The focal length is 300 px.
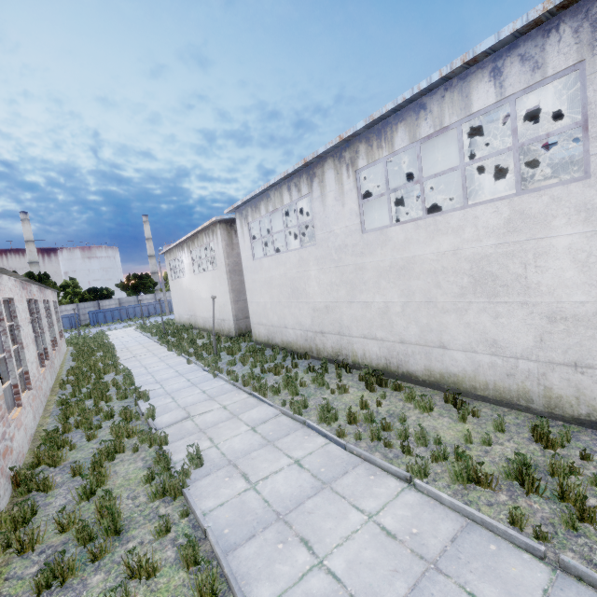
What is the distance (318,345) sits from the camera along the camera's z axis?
12.9 metres

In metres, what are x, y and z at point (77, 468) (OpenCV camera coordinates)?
(-4.97, 3.83, 6.72)

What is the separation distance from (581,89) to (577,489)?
6898 mm

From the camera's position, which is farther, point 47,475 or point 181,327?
point 181,327

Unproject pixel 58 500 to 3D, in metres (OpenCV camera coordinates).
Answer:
(-4.80, 4.03, 5.96)

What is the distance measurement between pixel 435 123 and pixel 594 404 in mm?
7169

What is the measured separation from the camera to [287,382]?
395 inches

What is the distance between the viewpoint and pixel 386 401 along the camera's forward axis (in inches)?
330

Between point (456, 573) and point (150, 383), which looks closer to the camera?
point (456, 573)

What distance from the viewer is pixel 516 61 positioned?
20.0ft

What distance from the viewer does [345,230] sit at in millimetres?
10617

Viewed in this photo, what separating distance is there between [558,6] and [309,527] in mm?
9789

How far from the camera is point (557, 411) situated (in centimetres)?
644

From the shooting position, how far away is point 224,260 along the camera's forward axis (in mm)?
19781

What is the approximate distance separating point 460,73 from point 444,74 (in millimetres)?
418

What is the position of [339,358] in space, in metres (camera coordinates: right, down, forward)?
(1.62, 2.41, 11.95)

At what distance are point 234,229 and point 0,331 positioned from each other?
13751 mm

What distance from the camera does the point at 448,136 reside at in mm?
11828

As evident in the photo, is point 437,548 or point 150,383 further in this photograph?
point 150,383

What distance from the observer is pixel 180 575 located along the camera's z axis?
4074 mm

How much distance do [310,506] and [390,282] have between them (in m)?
6.55

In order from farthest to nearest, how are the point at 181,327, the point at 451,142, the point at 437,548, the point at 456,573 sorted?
the point at 181,327 → the point at 451,142 → the point at 437,548 → the point at 456,573

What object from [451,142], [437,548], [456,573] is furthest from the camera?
[451,142]
